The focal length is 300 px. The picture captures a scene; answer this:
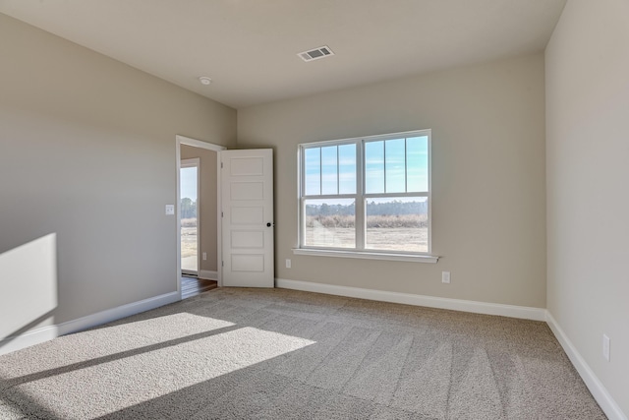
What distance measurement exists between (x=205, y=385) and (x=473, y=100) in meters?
3.75

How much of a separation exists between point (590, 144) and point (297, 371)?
2.54 meters

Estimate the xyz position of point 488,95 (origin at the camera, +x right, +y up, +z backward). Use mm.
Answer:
(1927, 1260, -3299)

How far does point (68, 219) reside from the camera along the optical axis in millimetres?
2891

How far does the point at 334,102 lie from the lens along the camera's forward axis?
415 cm

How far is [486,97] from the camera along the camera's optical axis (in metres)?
3.31

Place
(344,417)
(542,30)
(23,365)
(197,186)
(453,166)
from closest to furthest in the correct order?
(344,417) < (23,365) < (542,30) < (453,166) < (197,186)

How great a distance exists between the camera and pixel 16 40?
2.57 m

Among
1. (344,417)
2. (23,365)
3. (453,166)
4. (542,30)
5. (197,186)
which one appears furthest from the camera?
(197,186)

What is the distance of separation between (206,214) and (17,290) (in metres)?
2.97

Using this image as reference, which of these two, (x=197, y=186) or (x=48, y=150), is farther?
(x=197, y=186)

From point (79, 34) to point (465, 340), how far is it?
14.9ft

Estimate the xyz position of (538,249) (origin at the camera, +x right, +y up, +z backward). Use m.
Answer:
(2.33, -0.41, -3.11)

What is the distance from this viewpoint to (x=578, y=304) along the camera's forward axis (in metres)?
2.20

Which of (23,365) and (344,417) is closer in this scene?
(344,417)

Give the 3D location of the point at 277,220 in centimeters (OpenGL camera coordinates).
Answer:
(-57, -17, -461)

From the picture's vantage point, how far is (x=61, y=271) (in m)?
2.84

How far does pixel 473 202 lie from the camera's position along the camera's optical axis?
133 inches

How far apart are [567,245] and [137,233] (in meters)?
4.27

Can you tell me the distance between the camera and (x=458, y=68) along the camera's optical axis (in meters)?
3.44

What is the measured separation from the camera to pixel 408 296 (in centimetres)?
370

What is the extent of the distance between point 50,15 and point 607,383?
4.79 meters

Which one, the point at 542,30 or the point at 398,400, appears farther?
the point at 542,30
